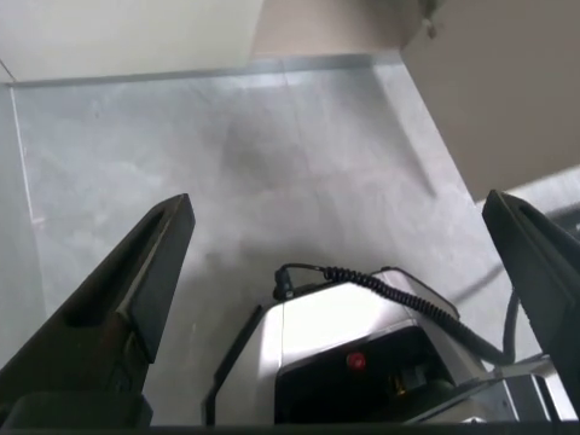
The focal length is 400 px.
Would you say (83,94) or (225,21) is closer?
(225,21)

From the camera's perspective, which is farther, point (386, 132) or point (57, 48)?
point (386, 132)

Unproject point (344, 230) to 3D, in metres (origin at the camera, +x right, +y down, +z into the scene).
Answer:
(0.131, 0.030, 0.909)

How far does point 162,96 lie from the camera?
0.857 metres

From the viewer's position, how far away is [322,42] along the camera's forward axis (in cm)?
84.8

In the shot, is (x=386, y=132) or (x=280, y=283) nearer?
(x=280, y=283)

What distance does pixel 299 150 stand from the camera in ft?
3.019

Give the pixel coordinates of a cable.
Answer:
(579, 220)

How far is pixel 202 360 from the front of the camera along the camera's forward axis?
0.792 metres

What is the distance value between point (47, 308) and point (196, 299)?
25.8 cm

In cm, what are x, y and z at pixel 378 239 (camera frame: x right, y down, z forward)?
(21.5, 5.4, 92.9)

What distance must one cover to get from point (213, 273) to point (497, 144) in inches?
24.79

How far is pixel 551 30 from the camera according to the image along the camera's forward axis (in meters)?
0.587

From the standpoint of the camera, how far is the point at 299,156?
0.918 m

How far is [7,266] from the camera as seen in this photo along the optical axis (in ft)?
1.922

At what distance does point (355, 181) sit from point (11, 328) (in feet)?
2.332

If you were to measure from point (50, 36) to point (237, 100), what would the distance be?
1.288 ft

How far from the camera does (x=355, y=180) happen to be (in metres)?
0.943
